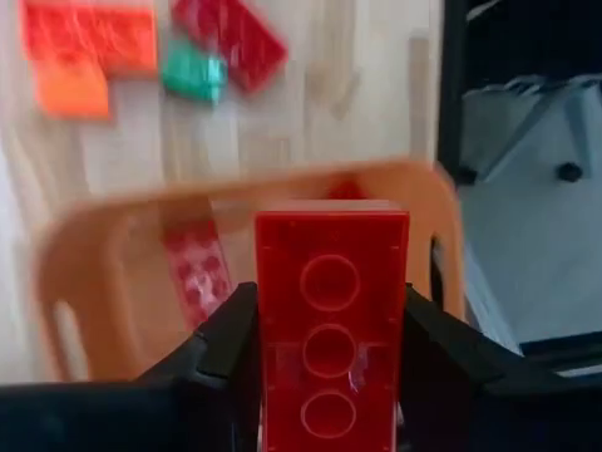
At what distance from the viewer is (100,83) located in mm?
204

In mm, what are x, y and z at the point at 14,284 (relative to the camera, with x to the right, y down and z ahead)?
(-170, 34, 234)

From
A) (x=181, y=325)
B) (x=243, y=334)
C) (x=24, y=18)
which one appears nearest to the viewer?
(x=243, y=334)

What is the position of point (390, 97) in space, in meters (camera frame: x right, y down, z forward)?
(0.060, -0.087, 0.277)

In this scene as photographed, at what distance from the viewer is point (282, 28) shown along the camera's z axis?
0.821ft

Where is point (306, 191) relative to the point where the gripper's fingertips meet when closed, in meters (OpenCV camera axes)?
(-0.004, -0.042, 0.153)

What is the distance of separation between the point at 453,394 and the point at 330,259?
3.2 centimetres

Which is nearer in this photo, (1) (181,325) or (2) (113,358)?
(2) (113,358)

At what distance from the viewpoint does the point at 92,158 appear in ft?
0.77

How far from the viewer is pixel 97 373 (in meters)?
0.21

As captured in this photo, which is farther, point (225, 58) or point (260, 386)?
point (225, 58)

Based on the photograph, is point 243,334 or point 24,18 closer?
point 243,334

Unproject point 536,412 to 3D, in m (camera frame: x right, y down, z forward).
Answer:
(0.028, 0.022, 0.048)

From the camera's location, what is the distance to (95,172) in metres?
0.24

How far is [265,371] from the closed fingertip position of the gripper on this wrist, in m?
0.03

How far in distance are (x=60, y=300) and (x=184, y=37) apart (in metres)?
0.15

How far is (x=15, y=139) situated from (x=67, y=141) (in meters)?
0.03

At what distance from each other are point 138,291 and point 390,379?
20.6 cm

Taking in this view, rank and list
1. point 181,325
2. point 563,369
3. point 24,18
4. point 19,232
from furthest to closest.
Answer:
point 563,369 > point 181,325 > point 19,232 > point 24,18

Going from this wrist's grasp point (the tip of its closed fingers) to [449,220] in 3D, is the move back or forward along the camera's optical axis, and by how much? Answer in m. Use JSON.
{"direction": "forward", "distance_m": 0.108}

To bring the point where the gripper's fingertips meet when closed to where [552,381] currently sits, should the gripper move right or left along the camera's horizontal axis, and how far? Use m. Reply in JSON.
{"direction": "right", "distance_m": 0.029}

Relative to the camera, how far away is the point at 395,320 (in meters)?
0.09

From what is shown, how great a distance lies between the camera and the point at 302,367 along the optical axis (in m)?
0.08

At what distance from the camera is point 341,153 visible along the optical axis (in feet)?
0.90

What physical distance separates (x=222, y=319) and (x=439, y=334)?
42 mm

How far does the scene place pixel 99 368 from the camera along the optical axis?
0.716 feet

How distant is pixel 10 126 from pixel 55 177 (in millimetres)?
35
